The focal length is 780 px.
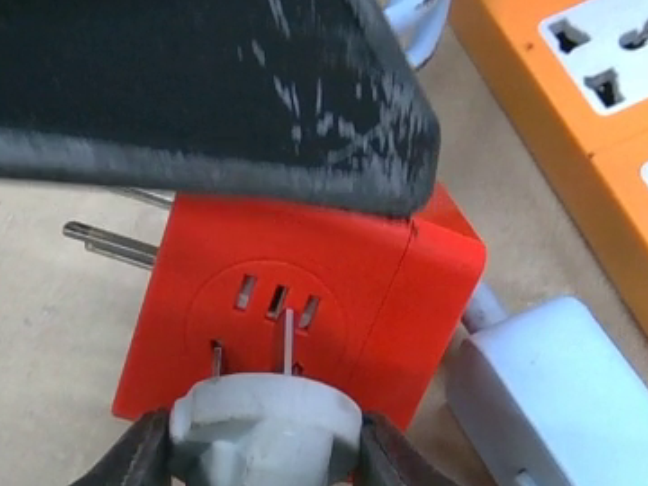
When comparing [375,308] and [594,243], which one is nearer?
[375,308]

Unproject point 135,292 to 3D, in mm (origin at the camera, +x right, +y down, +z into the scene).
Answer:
(-58, 15, 237)

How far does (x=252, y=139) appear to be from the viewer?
0.084m

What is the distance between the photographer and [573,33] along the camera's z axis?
0.210m

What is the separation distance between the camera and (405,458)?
121mm

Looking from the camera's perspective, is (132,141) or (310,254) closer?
(132,141)

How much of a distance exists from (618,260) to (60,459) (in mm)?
161

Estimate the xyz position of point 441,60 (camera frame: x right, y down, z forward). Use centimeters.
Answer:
(3.6, -5.7, 25.3)

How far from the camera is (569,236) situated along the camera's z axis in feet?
0.723

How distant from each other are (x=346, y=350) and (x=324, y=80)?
71 mm

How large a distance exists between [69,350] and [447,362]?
0.113 m

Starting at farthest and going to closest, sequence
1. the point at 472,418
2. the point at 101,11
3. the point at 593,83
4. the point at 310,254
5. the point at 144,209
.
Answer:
the point at 144,209, the point at 593,83, the point at 472,418, the point at 310,254, the point at 101,11

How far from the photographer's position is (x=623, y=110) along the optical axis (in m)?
0.195

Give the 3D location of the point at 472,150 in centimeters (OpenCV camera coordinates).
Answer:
(4.3, -2.7, 23.7)

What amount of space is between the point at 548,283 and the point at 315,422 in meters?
0.114

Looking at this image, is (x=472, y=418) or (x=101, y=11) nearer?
(x=101, y=11)

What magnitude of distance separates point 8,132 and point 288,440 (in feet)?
0.234

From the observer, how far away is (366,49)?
0.094m

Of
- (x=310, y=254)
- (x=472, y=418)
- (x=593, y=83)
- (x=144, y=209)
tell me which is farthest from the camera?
(x=144, y=209)

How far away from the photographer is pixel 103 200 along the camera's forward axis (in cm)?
25.3

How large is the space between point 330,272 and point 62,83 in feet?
0.267

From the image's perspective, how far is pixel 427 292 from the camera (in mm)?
147

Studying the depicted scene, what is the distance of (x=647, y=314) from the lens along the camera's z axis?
0.628ft
